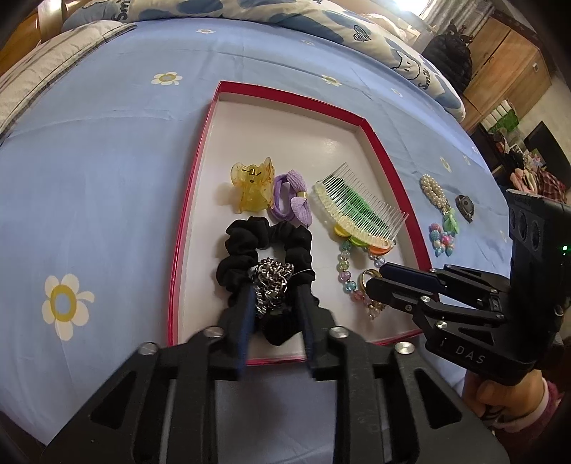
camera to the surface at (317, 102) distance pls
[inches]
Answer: 10.0 inches, roughly.
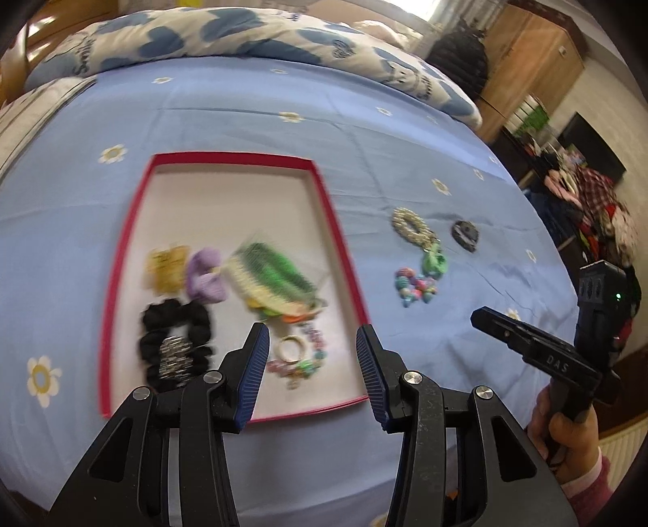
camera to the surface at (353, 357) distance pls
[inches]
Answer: 8.2 inches, roughly.
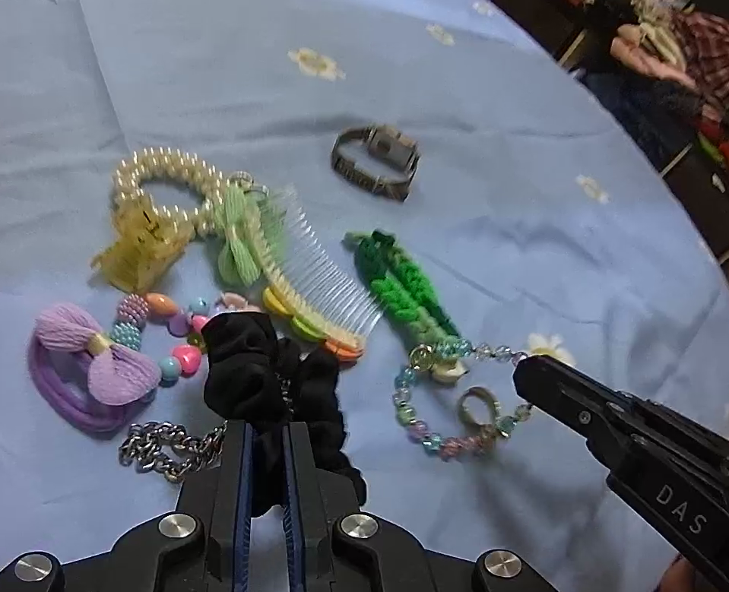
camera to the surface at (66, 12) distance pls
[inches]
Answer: 10.7 inches, roughly.
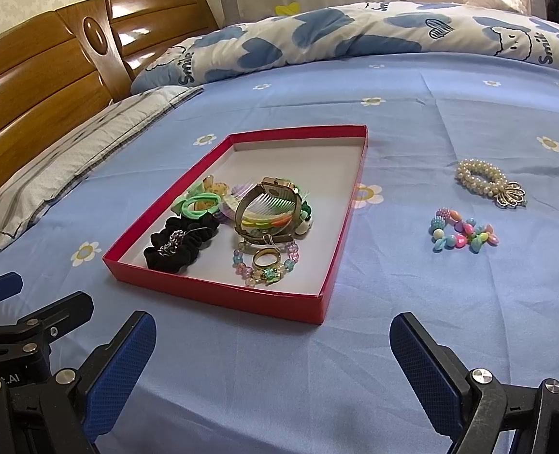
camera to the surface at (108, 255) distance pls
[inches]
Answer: 10.0 inches, roughly.
